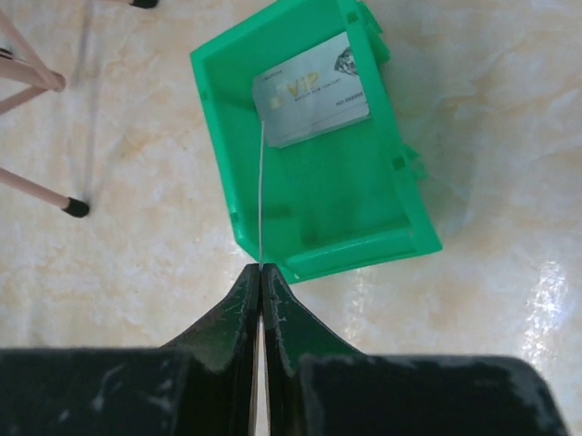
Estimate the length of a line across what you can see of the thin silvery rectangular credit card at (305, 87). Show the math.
Physical span ≈ 6.2 cm
Edge pixels: (295, 57), (322, 133)
Span in pixels = √((322 - 295)² + (133 - 57)²) = 81 px
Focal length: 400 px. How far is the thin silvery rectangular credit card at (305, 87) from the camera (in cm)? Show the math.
Distance = focal length × physical span / span in pixels = 400 × 6.2 / 81 = 30.6 cm
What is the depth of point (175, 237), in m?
0.40
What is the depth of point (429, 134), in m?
0.29
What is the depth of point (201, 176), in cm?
38.4
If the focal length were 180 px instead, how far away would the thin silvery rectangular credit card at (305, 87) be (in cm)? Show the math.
Distance = focal length × physical span / span in pixels = 180 × 6.2 / 81 = 13.8 cm
